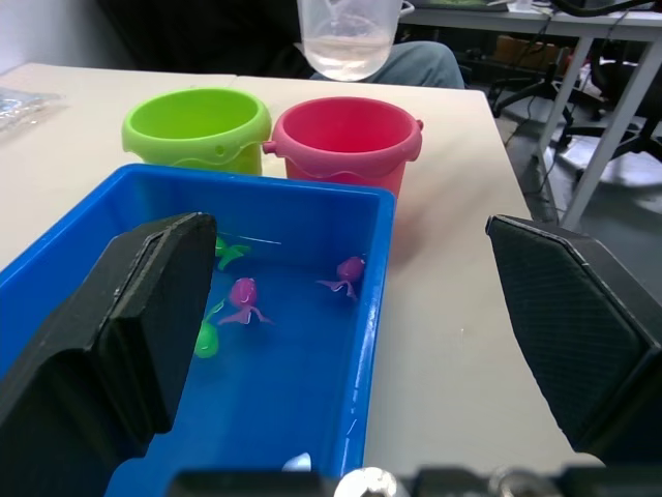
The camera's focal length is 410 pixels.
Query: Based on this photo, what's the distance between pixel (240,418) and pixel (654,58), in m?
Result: Around 1.255m, point to point.
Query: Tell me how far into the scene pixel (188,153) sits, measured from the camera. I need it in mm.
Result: Somewhere near 290mm.
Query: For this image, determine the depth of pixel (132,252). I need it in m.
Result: Maybe 0.067m.
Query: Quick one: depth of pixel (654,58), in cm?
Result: Roughly 97.1cm from the viewpoint.
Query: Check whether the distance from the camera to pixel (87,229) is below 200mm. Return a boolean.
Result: false
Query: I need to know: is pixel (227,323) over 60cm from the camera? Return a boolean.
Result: false
